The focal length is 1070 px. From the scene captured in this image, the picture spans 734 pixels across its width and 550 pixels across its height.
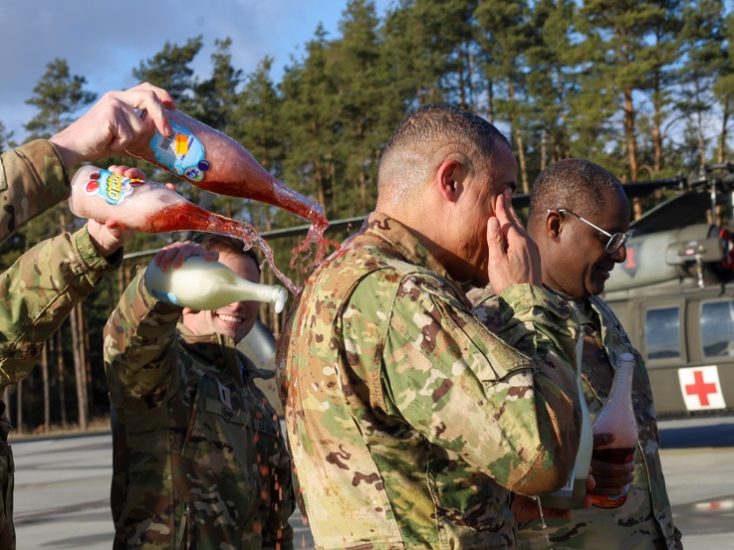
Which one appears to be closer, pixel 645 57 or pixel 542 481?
pixel 542 481

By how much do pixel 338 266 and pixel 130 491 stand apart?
1241 mm

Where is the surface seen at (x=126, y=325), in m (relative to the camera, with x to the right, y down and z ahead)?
(-0.65, 0.14, 2.91)

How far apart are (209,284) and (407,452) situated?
71cm

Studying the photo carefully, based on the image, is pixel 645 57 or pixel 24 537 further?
pixel 645 57

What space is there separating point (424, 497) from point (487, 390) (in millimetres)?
284

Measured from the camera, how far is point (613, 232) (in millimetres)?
3638

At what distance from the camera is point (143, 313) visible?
9.36 feet

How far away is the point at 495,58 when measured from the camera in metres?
46.4

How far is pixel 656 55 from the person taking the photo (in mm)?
38672

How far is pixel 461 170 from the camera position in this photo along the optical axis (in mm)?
2303

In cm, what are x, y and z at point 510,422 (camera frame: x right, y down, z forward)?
(26, 27, 195)

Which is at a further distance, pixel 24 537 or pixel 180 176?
pixel 24 537

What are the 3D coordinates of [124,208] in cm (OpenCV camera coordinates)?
(-50, -14, 223)

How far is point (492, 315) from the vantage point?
2540 mm

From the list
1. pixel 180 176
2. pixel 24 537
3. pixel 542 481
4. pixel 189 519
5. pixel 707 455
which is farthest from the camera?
pixel 707 455

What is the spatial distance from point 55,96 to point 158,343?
43.1 m

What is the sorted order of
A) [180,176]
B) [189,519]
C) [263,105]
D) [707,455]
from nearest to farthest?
[180,176], [189,519], [707,455], [263,105]

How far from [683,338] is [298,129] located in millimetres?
33938

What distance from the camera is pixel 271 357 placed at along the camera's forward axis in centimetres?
1071

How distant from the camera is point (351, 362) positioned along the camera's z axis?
2.12 m

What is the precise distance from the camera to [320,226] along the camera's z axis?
2679 millimetres

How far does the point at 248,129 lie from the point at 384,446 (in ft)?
146
